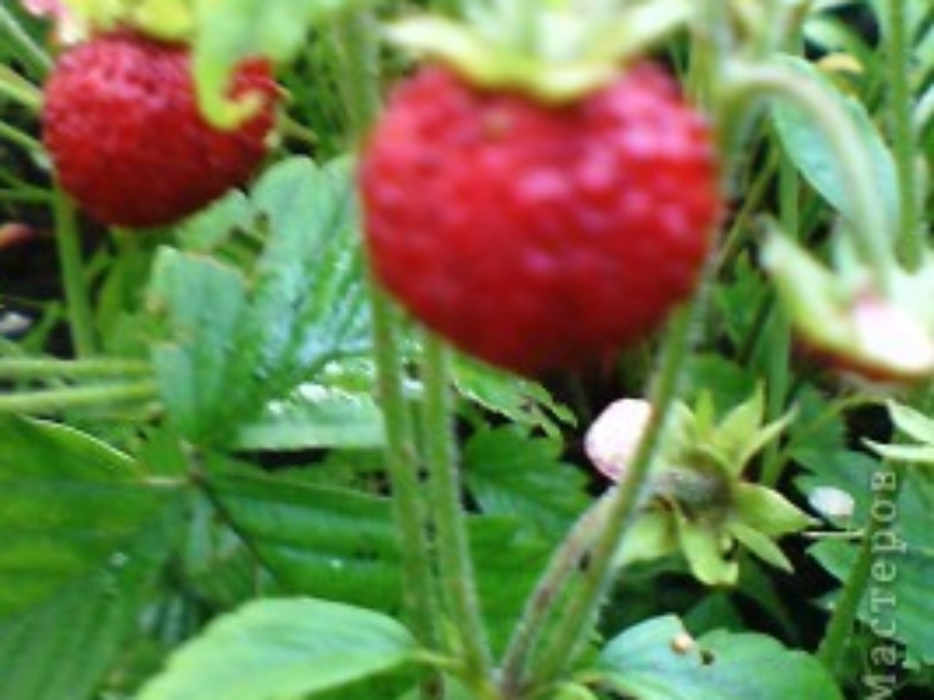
**Question:** what depth is the green leaf at pixel <26, 572> at
(Unit: metres) Just the number.
**Answer:** 0.236

**Question:** Could you estimate how far the thin stalk at pixel <404, 467> is from the camera? (Unit: metres) Just the number.
**Answer:** 0.199

**Question:** Tell me how far it is between the green leaf at pixel <26, 572> and the strawberry calyx at pixel <547, 36>. (Unit: metres) Just the number.
**Answer:** 0.100

**Question:** Before I do anything, I need to know how wide the ripe red strawberry at pixel <540, 215> is. (Unit: metres) Just the number.
**Answer:** 0.016

